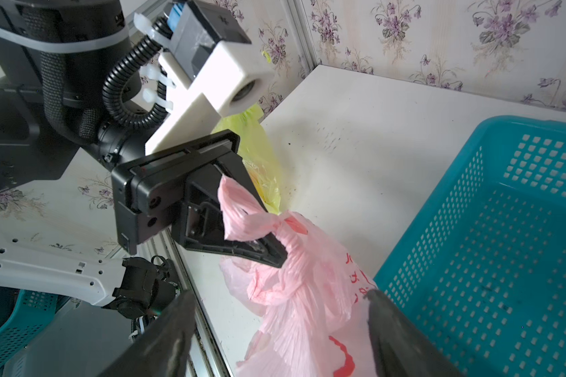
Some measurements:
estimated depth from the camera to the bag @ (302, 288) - 6 inches
